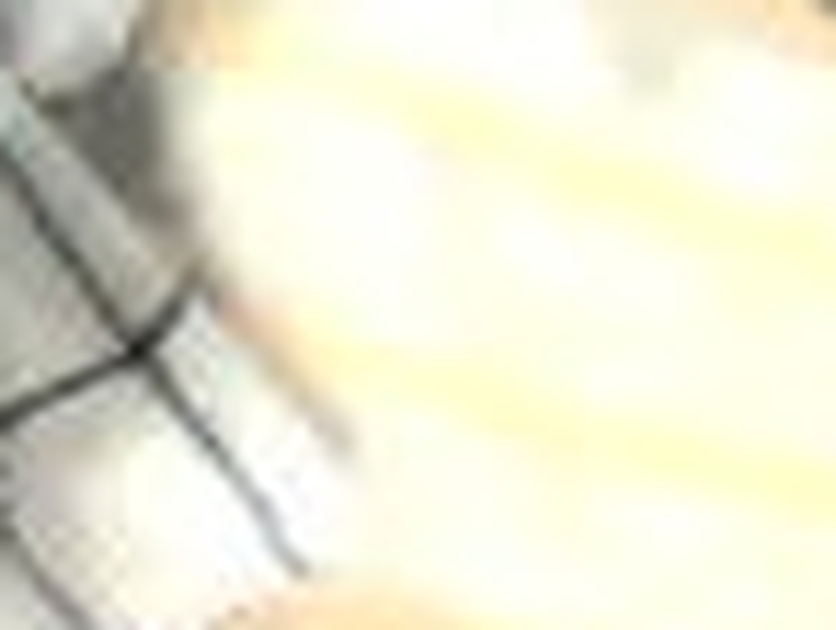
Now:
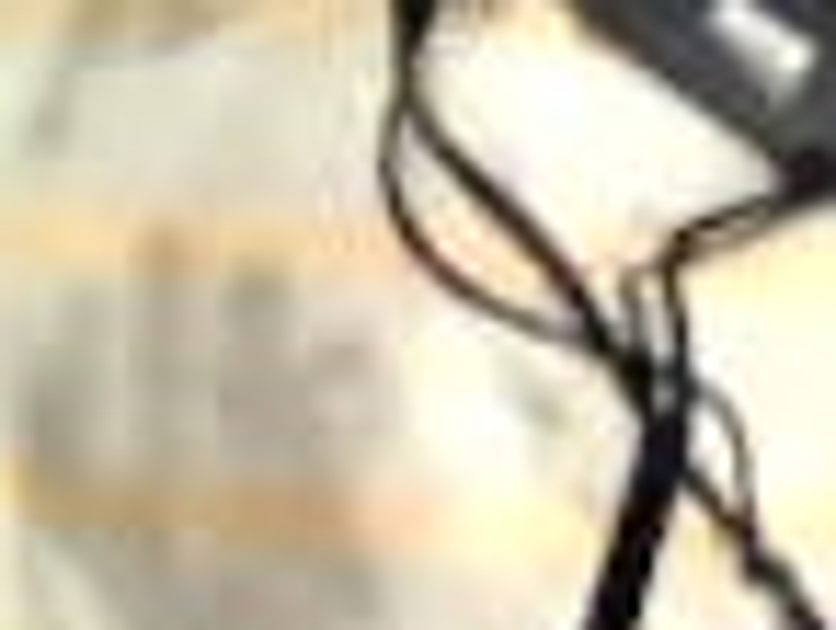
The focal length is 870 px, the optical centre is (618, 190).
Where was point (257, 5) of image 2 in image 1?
out of view
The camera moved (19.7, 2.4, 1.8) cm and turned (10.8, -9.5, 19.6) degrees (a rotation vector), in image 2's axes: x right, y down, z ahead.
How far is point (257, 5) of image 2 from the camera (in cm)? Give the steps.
In image 1: out of view, so can't triangulate
Estimated depth ≈ 21.7 cm
